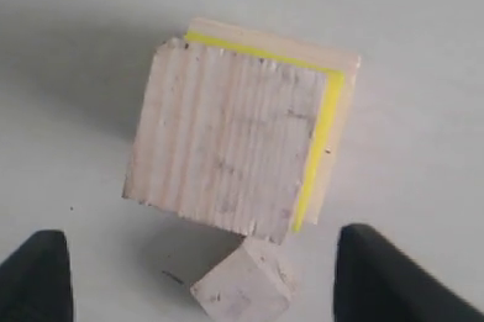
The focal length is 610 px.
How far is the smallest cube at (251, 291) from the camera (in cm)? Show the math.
Real span ≈ 3.9 cm
Edge pixels: (223, 260), (274, 318)
Span in pixels = √((274 - 223)² + (318 - 260)²) = 77 px
Depth = focal length × real span / span in pixels = 610 × 3.9 / 77 = 30.9 cm
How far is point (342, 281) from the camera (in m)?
0.114
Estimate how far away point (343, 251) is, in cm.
11.2
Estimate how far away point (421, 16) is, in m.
0.339
